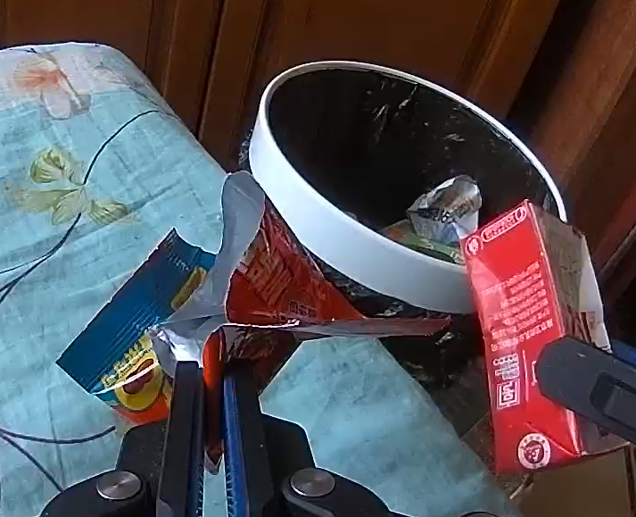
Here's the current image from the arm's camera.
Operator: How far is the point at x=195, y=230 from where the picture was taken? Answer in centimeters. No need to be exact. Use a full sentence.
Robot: The point at x=195, y=230 is at a depth of 26 centimeters.
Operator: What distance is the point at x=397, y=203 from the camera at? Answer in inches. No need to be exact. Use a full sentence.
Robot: From where the picture was taken, the point at x=397, y=203 is about 18 inches away.
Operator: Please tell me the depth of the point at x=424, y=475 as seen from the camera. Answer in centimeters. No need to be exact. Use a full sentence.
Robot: The distance from the camera to the point at x=424, y=475 is 21 centimeters.
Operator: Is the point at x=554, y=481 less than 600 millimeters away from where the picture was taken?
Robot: no
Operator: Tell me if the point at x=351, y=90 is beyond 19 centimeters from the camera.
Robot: yes
